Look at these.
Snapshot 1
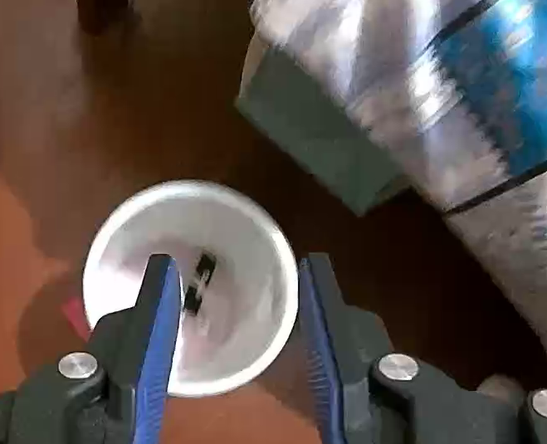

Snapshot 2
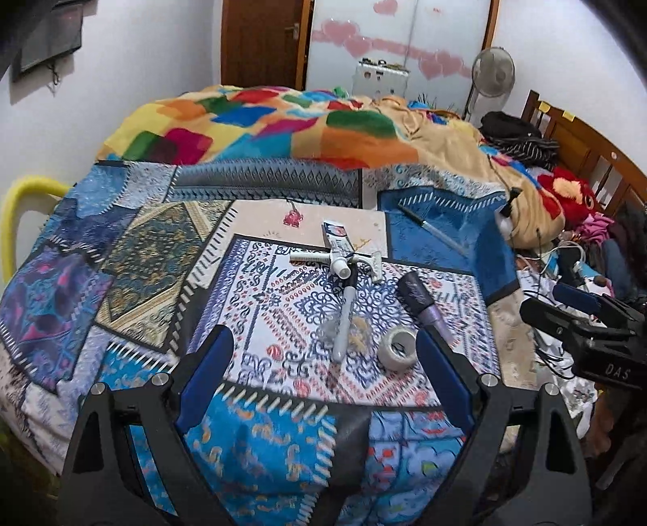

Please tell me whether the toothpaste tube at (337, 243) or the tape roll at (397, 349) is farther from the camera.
toothpaste tube
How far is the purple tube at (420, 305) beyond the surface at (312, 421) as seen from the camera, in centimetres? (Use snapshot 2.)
5.9
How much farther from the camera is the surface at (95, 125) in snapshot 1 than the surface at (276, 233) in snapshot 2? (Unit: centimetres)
32.4
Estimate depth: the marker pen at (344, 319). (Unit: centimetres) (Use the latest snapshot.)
20.0
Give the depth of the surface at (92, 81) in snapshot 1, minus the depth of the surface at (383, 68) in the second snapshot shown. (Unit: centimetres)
-59.1
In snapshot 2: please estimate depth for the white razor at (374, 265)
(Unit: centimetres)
27.3
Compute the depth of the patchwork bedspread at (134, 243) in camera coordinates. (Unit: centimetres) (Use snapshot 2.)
27.9
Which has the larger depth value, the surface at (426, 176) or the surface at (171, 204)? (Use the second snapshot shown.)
surface at (426, 176)
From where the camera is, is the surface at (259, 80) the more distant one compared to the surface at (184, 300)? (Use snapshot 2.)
yes
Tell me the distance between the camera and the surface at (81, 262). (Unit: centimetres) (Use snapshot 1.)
58.5
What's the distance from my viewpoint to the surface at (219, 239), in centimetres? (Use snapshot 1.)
52.3
